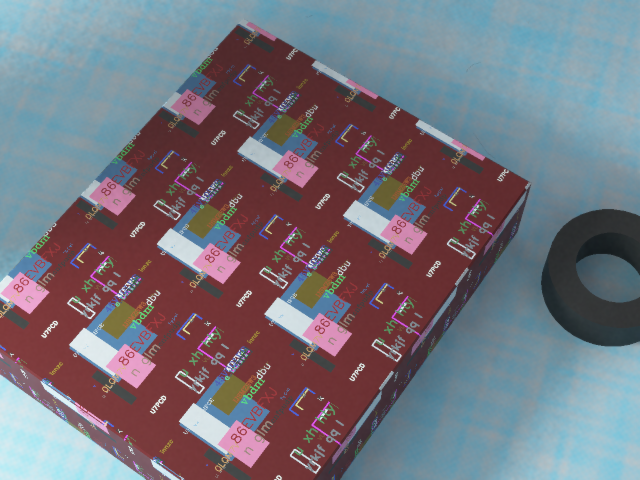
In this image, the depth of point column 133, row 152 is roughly 50.5 cm.
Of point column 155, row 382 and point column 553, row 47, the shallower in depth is point column 155, row 382.
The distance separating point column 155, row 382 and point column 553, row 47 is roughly 25.5 cm.
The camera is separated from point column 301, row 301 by 47.3 cm.
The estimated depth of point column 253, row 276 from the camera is 47.9 cm.
